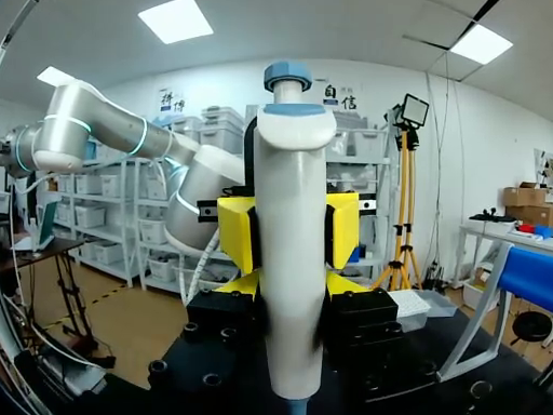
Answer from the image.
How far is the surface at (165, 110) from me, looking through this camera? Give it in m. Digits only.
2.41
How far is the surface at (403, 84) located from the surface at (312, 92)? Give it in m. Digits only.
1.12
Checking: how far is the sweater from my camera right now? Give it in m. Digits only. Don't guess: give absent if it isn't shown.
absent
